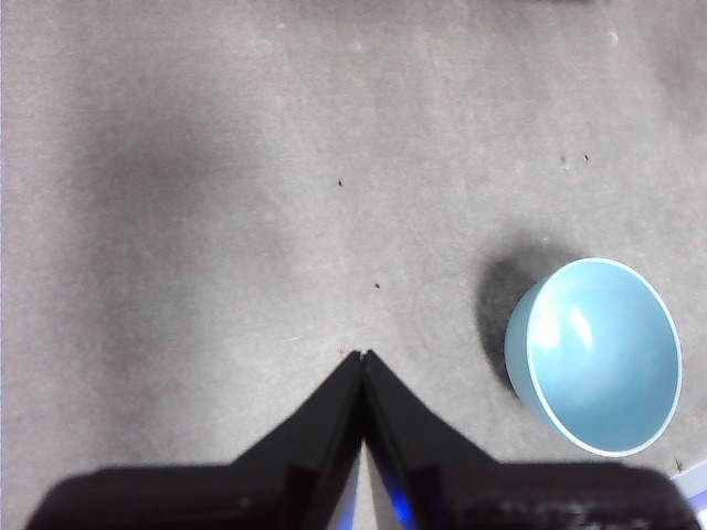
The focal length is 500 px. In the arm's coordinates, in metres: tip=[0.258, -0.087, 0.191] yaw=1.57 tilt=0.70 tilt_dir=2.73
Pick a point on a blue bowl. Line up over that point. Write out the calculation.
Blue bowl: pixel (595, 357)
Going straight down, the gripper lands at: (264, 397)
Gap right in the picture ≈ 0.235 m
Gap up in the picture ≈ 0.028 m
Picture right, in the arm's axes = (cos(yaw), sin(yaw)) = (cos(1.57), sin(1.57)) = (0.001, 1.000)
Picture up, in the arm's axes = (-sin(yaw), cos(yaw)) = (-1.000, 0.001)
Move = gap right × picture right + gap up × picture up = 0.235 × (0.001, 1.000) + 0.028 × (-1.000, 0.001) = (-0.028, 0.235) m
New position = tip + move = (0.258, -0.087) + (-0.028, 0.235) = (0.230, 0.148) m
Length of the move = √((-0.028)² + 0.235²) = 0.237 m
Lined up to begin with (within 0.02 m)? 0.237 ≥ 0.02, so no
